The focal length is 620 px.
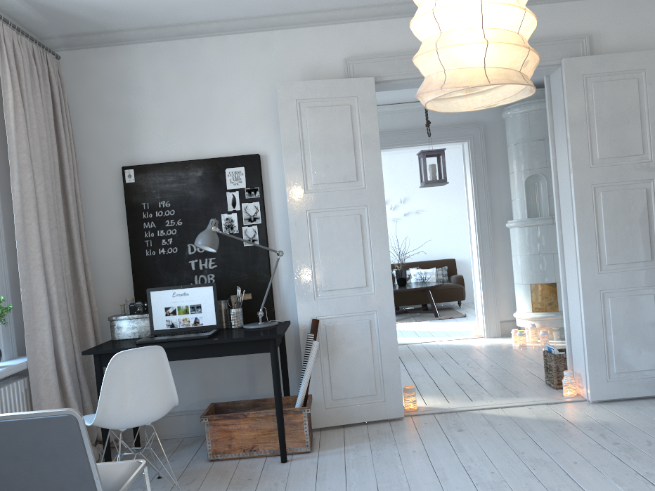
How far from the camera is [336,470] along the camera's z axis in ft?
11.1

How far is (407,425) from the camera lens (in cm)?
411

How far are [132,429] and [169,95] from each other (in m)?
2.35

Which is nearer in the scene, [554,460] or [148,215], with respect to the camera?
[554,460]

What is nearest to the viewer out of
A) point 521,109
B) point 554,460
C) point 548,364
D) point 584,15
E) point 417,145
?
point 554,460

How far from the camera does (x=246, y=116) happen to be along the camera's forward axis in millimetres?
4336

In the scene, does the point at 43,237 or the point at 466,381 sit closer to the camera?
the point at 43,237

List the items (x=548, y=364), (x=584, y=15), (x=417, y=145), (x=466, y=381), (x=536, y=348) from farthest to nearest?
(x=417, y=145)
(x=536, y=348)
(x=466, y=381)
(x=548, y=364)
(x=584, y=15)

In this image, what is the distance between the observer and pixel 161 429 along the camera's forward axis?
4.32 m

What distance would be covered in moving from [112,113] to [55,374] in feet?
6.02

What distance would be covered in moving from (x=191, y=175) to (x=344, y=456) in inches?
82.9

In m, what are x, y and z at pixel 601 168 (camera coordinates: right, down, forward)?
(1.84, -0.52, 4.22)

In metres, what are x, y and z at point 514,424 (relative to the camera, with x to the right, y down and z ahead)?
(1.18, 1.14, 3.92)

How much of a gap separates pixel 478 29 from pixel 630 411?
326cm

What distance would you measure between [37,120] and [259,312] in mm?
1781

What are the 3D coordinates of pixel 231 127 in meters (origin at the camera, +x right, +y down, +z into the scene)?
(-0.66, -0.82, 4.34)

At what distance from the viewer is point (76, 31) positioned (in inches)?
166

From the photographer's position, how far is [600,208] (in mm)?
4225

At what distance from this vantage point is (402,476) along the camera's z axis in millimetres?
3216

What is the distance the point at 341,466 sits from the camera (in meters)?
3.44

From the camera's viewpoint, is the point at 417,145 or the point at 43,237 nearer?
the point at 43,237

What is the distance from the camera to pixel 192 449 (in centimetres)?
400

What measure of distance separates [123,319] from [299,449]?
1.39 meters
